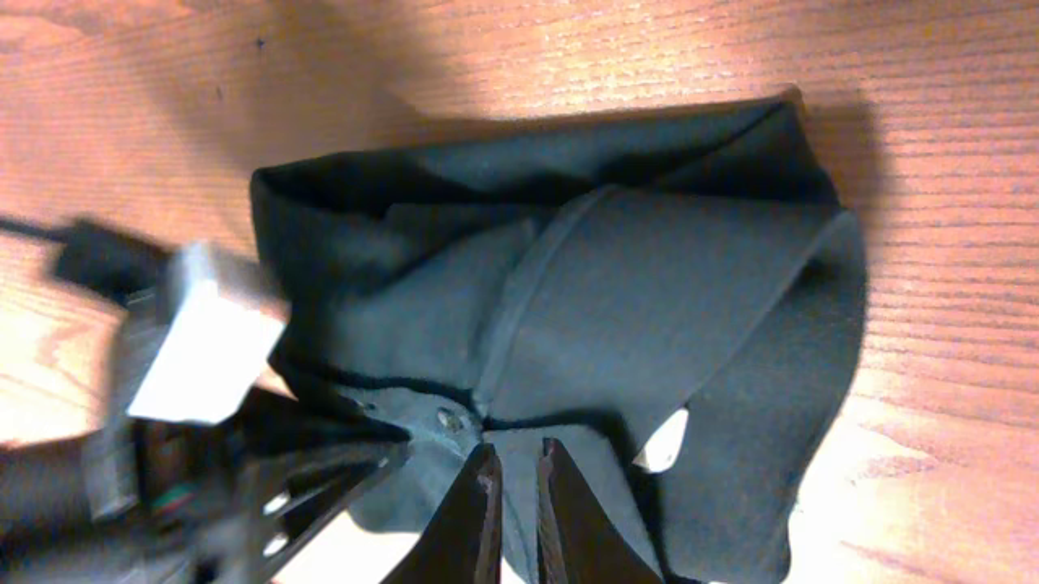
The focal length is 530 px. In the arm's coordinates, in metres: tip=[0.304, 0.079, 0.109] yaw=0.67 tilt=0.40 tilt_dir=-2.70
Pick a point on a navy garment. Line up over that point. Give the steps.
Navy garment: pixel (564, 283)
Going straight down, the gripper lands at: (603, 340)
Error right in the picture ≈ -0.014 m
Error up in the picture ≈ 0.015 m
Picture right, in the arm's axes = (cos(yaw), sin(yaw)) = (cos(0.67), sin(0.67)) = (0.784, 0.621)
Picture up, in the arm's axes = (-sin(yaw), cos(yaw)) = (-0.621, 0.784)
Move = error right × picture right + error up × picture up = -0.014 × (0.784, 0.621) + 0.015 × (-0.621, 0.784) = (-0.020, 0.003) m
Target = tip + move = (0.304, 0.079) + (-0.020, 0.003) = (0.284, 0.082) m
Length of the move = √((-0.020)² + 0.003²) = 0.02022 m
Already lined up (within 0.02 m)? 0.02022 ≥ 0.02, so no
